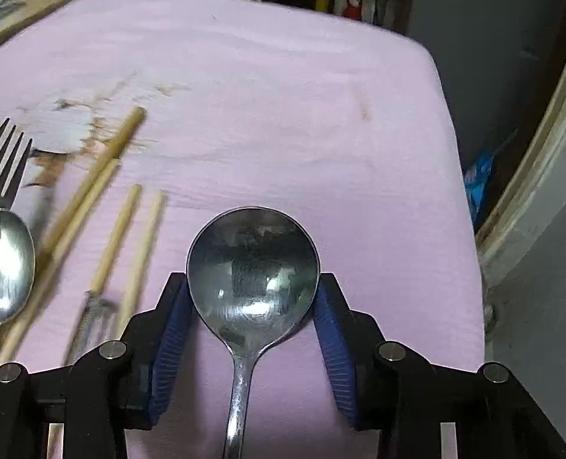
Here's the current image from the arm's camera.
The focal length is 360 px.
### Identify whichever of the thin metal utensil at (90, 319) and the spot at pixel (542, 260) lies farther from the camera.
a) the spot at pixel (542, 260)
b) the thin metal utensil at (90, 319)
a) the spot at pixel (542, 260)

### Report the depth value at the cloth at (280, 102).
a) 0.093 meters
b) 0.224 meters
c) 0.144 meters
b) 0.224 meters

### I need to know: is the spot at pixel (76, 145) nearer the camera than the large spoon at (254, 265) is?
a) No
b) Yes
a) No

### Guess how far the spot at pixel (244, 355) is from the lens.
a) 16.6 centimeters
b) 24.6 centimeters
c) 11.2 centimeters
c) 11.2 centimeters

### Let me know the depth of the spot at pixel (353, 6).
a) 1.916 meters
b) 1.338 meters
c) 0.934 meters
b) 1.338 meters

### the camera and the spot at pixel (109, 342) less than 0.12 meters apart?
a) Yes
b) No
a) Yes

